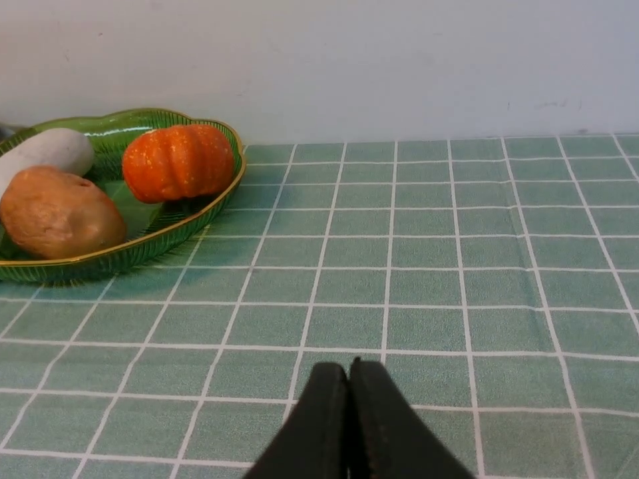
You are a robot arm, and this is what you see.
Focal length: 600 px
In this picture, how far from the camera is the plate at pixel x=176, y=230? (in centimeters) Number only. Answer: 43.2
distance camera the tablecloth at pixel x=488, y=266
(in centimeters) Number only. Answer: 40.9
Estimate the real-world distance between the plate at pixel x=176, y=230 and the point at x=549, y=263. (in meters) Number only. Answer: 0.259
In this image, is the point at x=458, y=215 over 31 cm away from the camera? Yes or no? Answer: yes
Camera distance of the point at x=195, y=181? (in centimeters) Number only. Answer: 46.0
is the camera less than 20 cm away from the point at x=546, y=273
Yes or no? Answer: no
